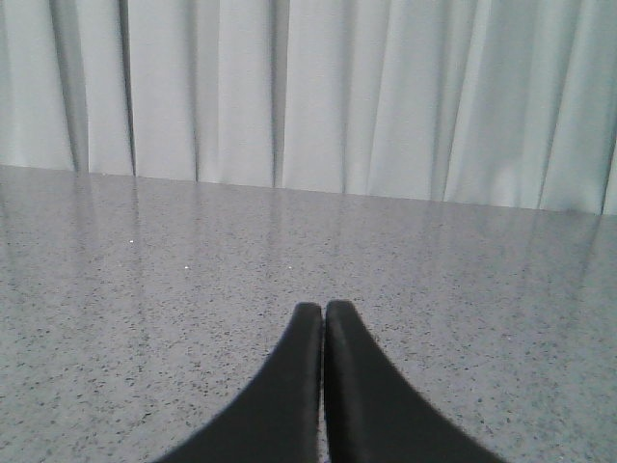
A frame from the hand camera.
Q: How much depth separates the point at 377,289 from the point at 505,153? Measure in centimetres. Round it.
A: 29
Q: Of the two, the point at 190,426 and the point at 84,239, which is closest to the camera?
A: point at 190,426
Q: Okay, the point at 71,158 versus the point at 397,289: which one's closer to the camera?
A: point at 397,289
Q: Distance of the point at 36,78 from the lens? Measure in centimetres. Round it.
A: 79
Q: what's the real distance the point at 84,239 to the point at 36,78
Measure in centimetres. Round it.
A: 41
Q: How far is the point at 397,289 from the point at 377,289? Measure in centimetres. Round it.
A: 2
